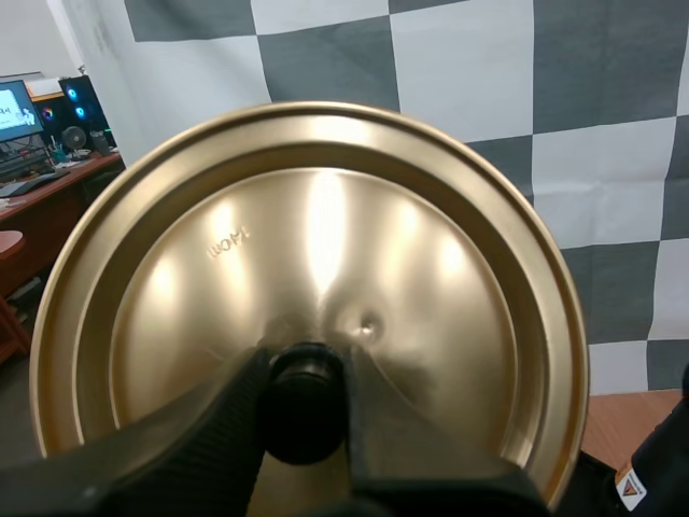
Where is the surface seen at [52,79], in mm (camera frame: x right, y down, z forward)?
(-2469, -1470, 3413)

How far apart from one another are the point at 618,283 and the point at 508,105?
290mm

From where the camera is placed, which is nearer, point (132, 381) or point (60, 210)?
point (132, 381)

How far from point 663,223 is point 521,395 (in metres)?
0.519

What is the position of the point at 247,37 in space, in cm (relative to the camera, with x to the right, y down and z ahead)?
(-12.4, -26.1, 49.2)

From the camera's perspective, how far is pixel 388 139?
147mm

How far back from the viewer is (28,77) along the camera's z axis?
11.123 feet

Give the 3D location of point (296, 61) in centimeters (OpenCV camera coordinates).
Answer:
(-6.7, -23.5, 50.0)

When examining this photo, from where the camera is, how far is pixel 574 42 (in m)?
0.465

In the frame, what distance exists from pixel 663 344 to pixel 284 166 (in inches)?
26.09

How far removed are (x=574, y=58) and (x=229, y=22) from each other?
39.9 cm

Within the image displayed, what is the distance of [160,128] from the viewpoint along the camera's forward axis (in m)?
0.545

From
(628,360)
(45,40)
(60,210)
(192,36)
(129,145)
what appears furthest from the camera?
(45,40)

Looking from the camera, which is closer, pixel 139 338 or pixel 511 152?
pixel 139 338

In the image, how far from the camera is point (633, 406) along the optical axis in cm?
59.1

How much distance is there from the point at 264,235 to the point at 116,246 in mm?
50

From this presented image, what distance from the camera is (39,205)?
2.642 m

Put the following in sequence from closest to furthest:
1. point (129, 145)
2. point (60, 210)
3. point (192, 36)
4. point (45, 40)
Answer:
point (192, 36)
point (129, 145)
point (60, 210)
point (45, 40)

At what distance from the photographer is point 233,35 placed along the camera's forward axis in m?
0.492

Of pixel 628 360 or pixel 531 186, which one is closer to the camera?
pixel 531 186

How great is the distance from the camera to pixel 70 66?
343.4 cm

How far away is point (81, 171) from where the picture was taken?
9.475 ft

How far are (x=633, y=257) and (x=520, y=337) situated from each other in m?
0.514
